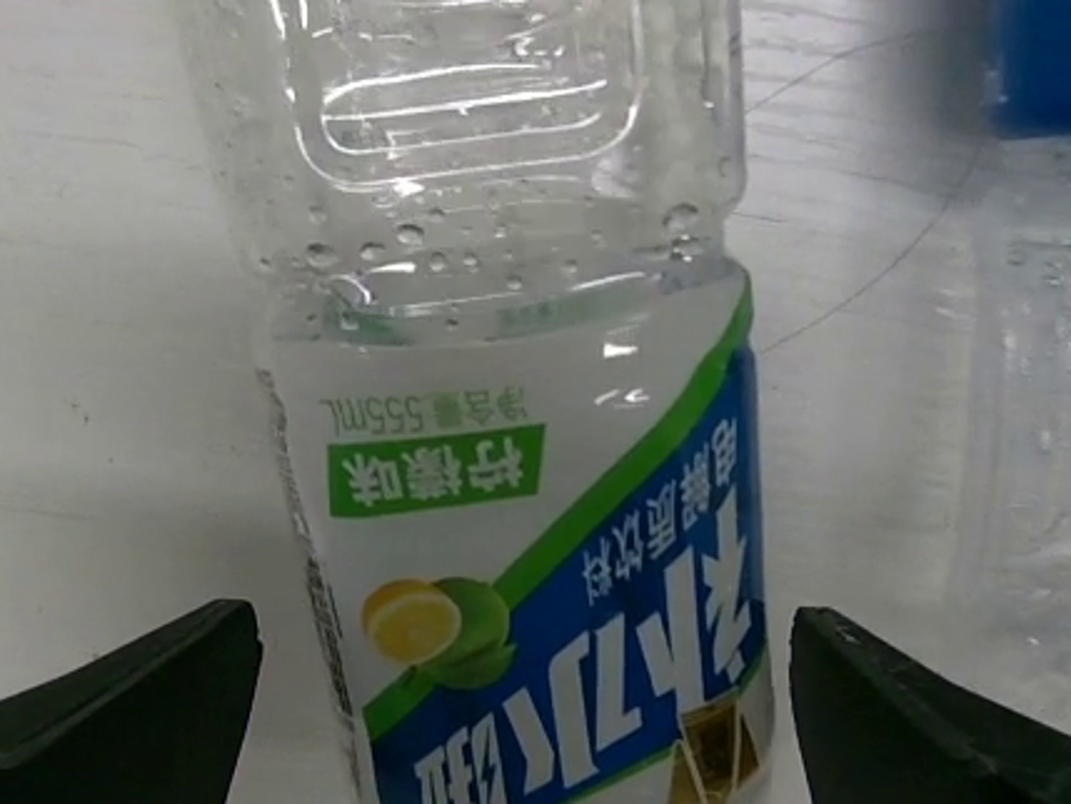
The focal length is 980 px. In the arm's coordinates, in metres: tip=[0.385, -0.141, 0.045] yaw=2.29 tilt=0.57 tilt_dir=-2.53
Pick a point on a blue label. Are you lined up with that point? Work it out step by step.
Blue label: at (640, 630)
Where the gripper would land: (517, 626)
Offset right in the image: about 0.015 m
Offset up in the image: about 0.012 m
Image right, in the arm's axes = (cos(yaw), sin(yaw)) = (cos(2.29), sin(2.29)) = (-0.659, 0.752)
Image up, in the arm's axes = (-sin(yaw), cos(yaw)) = (-0.752, -0.659)
Move = offset right * image right + offset up * image up = 0.015 * (-0.659, 0.752) + 0.012 * (-0.752, -0.659) = (-0.019, 0.003) m
Goal = tip + move = (0.385, -0.141) + (-0.019, 0.003) = (0.366, -0.138) m
Distance to move = sqrt((-0.019)^2 + 0.003^2) = 0.019 m
Lined up (within 0.02 m)? 0.019 < 0.02, so yes
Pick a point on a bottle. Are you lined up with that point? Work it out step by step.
Bottle: at (475, 113)
Where the gripper would land: (517, 626)
Offset right in the image: about -0.005 m
Offset up in the image: about 0.075 m
Image right, in the arm's axes = (cos(yaw), sin(yaw)) = (cos(2.29), sin(2.29)) = (-0.659, 0.752)
Image up, in the arm's axes = (-sin(yaw), cos(yaw)) = (-0.752, -0.659)
Move = offset right * image right + offset up * image up = -0.005 * (-0.659, 0.752) + 0.075 * (-0.752, -0.659) = (-0.053, -0.053) m
Goal = tip + move = (0.385, -0.141) + (-0.053, -0.053) = (0.332, -0.194) m
Distance to move = sqrt((-0.053)^2 + (-0.053)^2) = 0.075 m
Lined up (within 0.02 m)? 0.075 >= 0.02, so no
